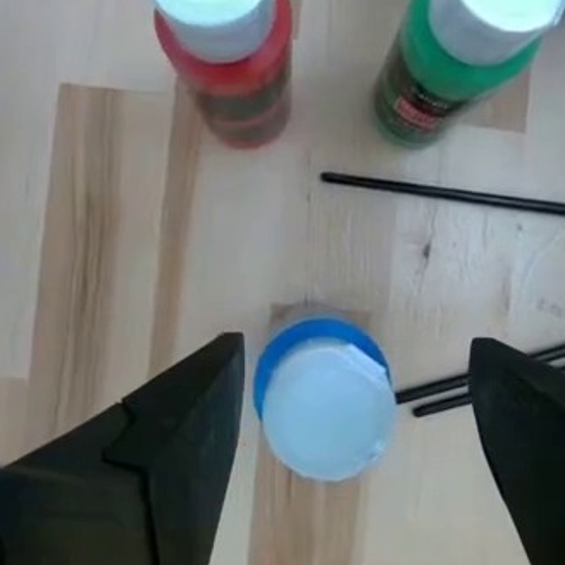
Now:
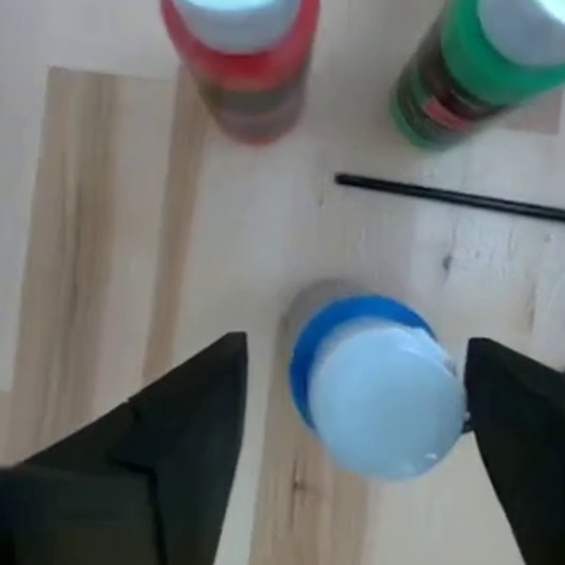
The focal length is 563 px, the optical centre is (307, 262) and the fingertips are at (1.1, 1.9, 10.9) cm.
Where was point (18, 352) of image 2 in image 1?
[34, 345]
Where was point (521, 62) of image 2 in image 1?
[468, 62]
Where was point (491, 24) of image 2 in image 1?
[439, 29]
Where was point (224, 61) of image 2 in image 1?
[211, 70]
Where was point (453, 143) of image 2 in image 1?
[428, 141]
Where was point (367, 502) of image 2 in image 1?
[360, 480]
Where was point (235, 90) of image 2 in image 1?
[221, 96]
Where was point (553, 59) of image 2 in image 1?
[494, 58]
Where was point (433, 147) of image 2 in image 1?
[409, 145]
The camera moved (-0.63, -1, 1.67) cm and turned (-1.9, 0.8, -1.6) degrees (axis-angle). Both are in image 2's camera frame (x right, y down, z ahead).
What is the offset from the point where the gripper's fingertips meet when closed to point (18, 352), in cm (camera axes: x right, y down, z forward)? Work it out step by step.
Match in image 1: (34, 345)
Lens distortion: small
With the camera's turn undone = (34, 345) rotated by (1.9, -0.8, 1.6) degrees = (23, 319)
Parallax in y = 319 − 352 = -33 px
Pixels from centre = 319 − 262 = 57 px
Depth = (focal length × move down − pixels from centre × move ahead) ÷ parallax = (563 × (-1) − 57 × 1.67) ÷ (-33) = (-563 − 95.19) ÷ (-33) = -658.19 ÷ (-33) = 19.9 cm
Right of the camera = (x − centre x) × depth ÷ focal length = (18 − 307) × 19.9 ÷ 563 = -10.2 cm
Down from the camera = (y − centre y) × depth ÷ focal length = (352 − 262) × 19.9 ÷ 563 = 3.2 cm
Offset = (right, down, depth) − fingertips = (-10.2, 3.2, 19.9) − (1.1, 1.9, 10.9) = (-11.3, 1.3, 9.0) cm
Between the fingers? no
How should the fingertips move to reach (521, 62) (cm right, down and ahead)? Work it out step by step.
Match in image 1: (468, 62)
Lens distortion: small
With the camera's turn undone = (468, 62) rotated by (1.9, -0.8, 1.6) degrees = (467, 46)
Parallax in x = 467 − 521 = -54 px
Pixels from centre = 467 − 307 = 160 px
Depth = (focal length × move right − pixels from centre × move ahead) ÷ parallax = (563 × (-0.63) − 160 × 1.67) ÷ (-54) = (-354.69 − 267.2) ÷ (-54) = -621.89 ÷ (-54) = 11.5 cm
Right of the camera = (x − centre x) × depth ÷ focal length = (521 − 307) × 11.5 ÷ 563 = 4.4 cm
Down from the camera = (y − centre y) × depth ÷ focal length = (62 − 262) × 11.5 ÷ 563 = -4.1 cm
Offset = (right, down, depth) − fingertips = (4.4, -4.1, 11.5) − (1.1, 1.9, 10.9) = (3.3, -6.0, 0.6) cm
Between the fingers? no
